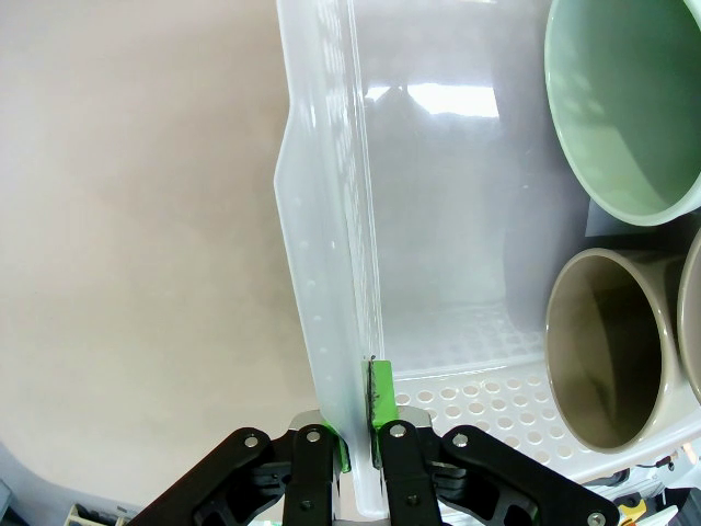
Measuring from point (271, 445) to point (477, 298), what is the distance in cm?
13.2

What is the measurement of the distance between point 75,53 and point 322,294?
0.159m

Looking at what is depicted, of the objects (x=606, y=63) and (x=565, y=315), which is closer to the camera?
(x=606, y=63)

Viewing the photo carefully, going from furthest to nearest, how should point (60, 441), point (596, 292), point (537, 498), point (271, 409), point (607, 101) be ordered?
point (60, 441) → point (271, 409) → point (596, 292) → point (607, 101) → point (537, 498)

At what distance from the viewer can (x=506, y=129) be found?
0.495 feet

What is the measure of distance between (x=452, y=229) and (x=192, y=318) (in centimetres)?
13.6

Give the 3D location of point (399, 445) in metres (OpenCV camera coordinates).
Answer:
(0.012, 0.043, 0.090)

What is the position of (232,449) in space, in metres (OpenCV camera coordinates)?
(-0.029, 0.045, 0.088)

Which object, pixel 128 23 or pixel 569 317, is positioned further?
pixel 569 317

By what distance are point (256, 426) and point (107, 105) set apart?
197mm

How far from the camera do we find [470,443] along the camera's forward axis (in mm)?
89

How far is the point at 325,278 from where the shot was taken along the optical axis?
0.086m

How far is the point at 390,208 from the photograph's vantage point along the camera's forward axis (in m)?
0.171

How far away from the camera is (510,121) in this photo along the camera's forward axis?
14.9cm

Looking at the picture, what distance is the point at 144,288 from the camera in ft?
0.603

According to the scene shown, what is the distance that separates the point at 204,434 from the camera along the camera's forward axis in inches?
9.29

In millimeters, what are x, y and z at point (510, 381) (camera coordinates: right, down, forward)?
(90, 64, 205)

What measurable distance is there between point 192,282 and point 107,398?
12.6 cm

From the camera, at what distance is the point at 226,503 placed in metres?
0.079

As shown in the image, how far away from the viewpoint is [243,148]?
0.500 ft

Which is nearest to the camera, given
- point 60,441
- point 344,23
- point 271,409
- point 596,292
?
point 344,23

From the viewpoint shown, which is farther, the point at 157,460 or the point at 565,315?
the point at 157,460

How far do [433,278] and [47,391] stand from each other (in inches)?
11.18
